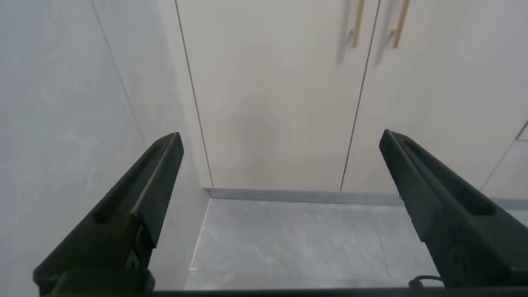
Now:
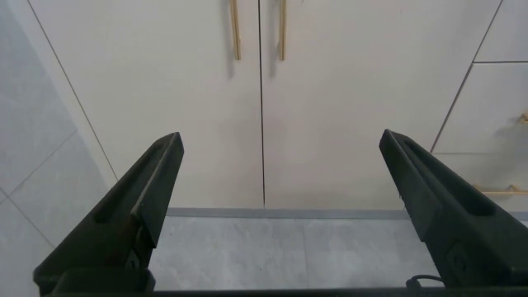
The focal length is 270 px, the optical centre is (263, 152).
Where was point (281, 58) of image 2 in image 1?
[394, 46]
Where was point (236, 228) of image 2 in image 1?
[307, 211]
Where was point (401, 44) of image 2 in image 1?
[504, 31]
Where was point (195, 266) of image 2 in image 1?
[275, 245]
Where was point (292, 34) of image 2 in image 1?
[406, 22]
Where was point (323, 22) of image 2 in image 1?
[437, 12]
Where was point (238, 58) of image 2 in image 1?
[354, 46]
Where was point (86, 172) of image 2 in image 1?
[187, 153]
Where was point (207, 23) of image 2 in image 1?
[332, 12]
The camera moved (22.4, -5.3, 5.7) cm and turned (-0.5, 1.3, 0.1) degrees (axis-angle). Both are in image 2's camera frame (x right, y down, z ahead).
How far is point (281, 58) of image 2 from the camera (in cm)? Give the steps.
Same point in image 1: (394, 46)
Lens distortion: small
Without the rotation = (394, 46) rotated by (0.5, -1.3, -0.1) degrees = (387, 44)
Disparity in x = 387 - 281 = 106 px
Pixels from centre = 387 - 263 = 124 px
Depth = (focal length × move right - pixels from centre × move ahead) / disparity = (270 × 22.4 - 124 × 5.7) / 106 = (6048 - 706.8) / 106 = 5341.2 / 106 = 50.4 cm
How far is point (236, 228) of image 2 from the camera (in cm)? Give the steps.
Same point in image 1: (307, 211)
Lens distortion: small
Without the rotation = (307, 211) rotated by (0.5, -1.3, -0.1) degrees = (301, 208)
Disparity in x = 301 - 236 = 65 px
Pixels from centre = 301 - 263 = 38 px
Depth = (focal length × move right - pixels from centre × move ahead) / disparity = (270 × 22.4 - 38 × 5.7) / 65 = (6048 - 216.6) / 65 = 5831.4 / 65 = 89.7 cm
